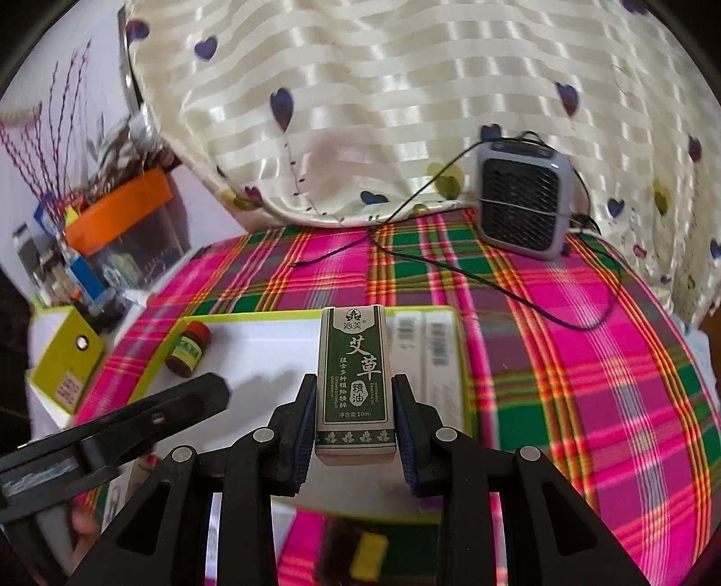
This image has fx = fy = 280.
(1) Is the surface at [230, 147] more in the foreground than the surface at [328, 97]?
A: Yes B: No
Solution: B
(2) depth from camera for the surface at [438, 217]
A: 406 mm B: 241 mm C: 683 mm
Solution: A
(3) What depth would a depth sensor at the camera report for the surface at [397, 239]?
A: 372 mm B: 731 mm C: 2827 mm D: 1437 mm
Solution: A
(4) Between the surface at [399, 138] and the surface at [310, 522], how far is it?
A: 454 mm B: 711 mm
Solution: A
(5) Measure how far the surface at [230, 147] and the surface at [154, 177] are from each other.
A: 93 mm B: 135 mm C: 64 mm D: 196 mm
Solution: D
